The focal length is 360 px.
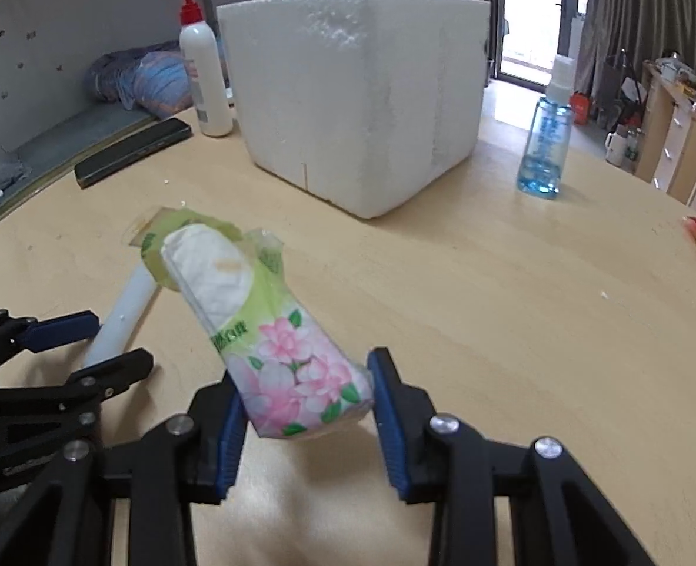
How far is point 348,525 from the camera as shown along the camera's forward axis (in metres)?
0.13

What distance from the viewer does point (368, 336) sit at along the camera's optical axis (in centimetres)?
19.9

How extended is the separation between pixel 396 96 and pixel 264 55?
108 mm

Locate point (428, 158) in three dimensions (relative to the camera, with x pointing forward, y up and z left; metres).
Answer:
(0.271, 0.098, -0.066)

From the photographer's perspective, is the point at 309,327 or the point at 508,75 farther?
the point at 508,75

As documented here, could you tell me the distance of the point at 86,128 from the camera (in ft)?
4.18

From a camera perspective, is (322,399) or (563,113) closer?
(322,399)

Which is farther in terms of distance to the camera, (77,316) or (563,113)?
(563,113)

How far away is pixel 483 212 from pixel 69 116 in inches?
93.95

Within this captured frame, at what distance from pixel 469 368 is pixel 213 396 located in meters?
0.14

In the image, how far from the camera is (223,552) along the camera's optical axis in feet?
0.39

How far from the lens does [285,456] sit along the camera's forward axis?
0.15 metres

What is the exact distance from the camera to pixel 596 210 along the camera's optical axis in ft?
0.92

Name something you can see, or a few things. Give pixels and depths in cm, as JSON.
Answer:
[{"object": "round wooden table", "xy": [515, 310], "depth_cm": 20.8}, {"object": "foam box", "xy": [356, 97], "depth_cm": 19.7}]

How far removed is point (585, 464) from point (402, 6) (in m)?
0.27

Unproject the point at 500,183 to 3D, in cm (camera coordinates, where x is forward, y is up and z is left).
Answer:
(30.6, 9.0, -14.4)

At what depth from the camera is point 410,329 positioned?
20.2cm

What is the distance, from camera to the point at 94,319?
7.47 inches
